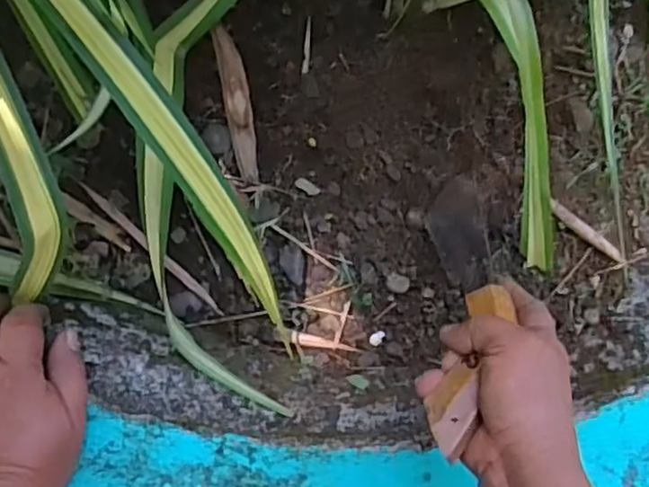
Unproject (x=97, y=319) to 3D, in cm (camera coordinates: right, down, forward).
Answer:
(-16.3, 5.5, 48.9)

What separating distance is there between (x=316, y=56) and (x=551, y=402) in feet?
1.122

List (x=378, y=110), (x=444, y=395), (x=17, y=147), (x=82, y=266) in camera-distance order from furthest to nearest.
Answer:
(x=378, y=110), (x=82, y=266), (x=444, y=395), (x=17, y=147)

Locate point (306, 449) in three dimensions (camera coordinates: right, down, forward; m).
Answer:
(-0.013, 0.145, 0.476)

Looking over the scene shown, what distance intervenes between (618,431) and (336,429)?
0.227m

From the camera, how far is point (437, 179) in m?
0.606

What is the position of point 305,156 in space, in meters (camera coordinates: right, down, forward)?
(-0.017, -0.075, 0.591)

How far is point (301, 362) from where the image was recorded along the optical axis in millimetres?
556

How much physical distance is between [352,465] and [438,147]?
0.292 m

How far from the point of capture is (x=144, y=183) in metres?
0.479

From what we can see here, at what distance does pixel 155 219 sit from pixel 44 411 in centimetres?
14.8

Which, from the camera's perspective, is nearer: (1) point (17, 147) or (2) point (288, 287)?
(1) point (17, 147)

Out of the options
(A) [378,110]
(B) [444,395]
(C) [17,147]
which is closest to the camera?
(C) [17,147]

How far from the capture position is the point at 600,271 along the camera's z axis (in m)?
0.625

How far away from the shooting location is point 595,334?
595 millimetres

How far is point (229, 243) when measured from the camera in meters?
0.428

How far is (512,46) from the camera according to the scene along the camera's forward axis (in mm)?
490

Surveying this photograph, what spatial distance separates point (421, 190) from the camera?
60.2 centimetres

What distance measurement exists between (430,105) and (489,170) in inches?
3.33

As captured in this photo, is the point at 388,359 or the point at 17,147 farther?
the point at 388,359

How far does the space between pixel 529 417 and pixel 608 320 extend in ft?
0.933

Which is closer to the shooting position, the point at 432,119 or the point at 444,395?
the point at 444,395

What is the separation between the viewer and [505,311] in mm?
431
